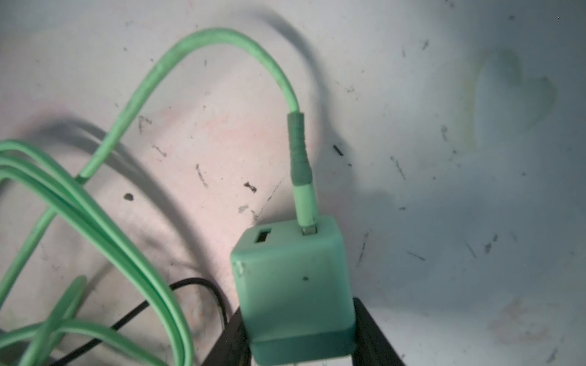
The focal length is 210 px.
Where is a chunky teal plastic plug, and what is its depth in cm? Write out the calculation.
Position in the image: (287, 301)
Opposite edges: (239, 300), (349, 283)
Size in the image = sqrt((349 - 239)^2 + (300 - 283)^2) = 111 px
Actual size: about 3.9 cm
Distance from the camera = focal length * actual size / size in the image = 210 * 3.9 / 111 = 7.4 cm
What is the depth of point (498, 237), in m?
0.097
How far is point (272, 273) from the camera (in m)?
0.070
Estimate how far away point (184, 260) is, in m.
0.100
